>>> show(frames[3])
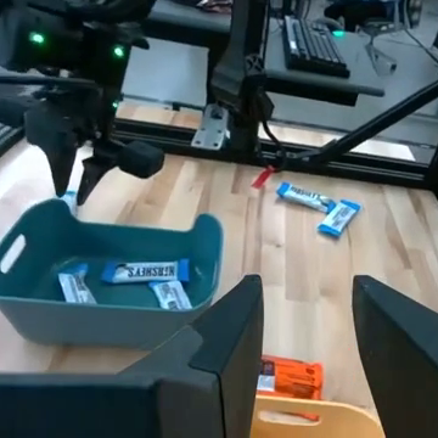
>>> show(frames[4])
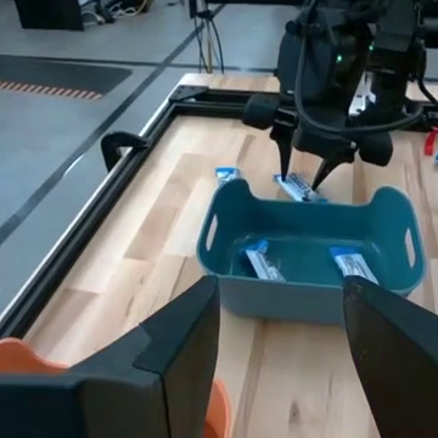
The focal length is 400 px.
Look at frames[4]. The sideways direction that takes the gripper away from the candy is left.
